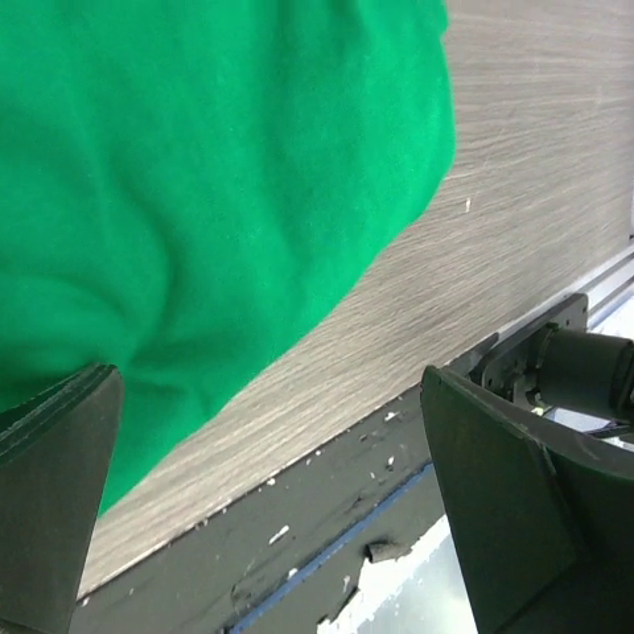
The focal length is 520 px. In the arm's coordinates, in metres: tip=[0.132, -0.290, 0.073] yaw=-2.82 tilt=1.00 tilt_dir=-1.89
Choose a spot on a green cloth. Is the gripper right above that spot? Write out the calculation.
Green cloth: at (144, 185)
Going straight down, the gripper lands at: (218, 368)
Error right in the image ≈ -0.026 m
Error up in the image ≈ 0.055 m
Image right, in the arm's axes = (cos(yaw), sin(yaw)) = (cos(-2.82), sin(-2.82)) = (-0.949, -0.316)
Image up, in the arm's axes = (-sin(yaw), cos(yaw)) = (0.316, -0.949)
Move = error right · image right + error up · image up = -0.026 · (-0.949, -0.316) + 0.055 · (0.316, -0.949) = (0.042, -0.044) m
Target = tip + move = (0.132, -0.290) + (0.042, -0.044) = (0.174, -0.334) m
Distance to move = √(0.042² + (-0.044)²) = 0.061 m
Lined up (within 0.02 m)? 0.061 ≥ 0.02, so no
